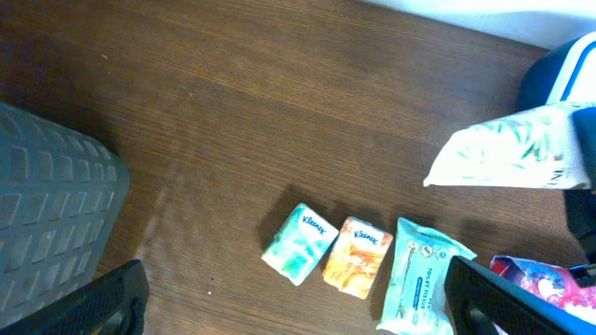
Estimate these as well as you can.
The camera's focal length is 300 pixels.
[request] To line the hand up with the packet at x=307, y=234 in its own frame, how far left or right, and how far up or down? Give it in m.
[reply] 0.009 right, then 0.136 down
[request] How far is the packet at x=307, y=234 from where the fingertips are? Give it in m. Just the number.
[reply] 0.236
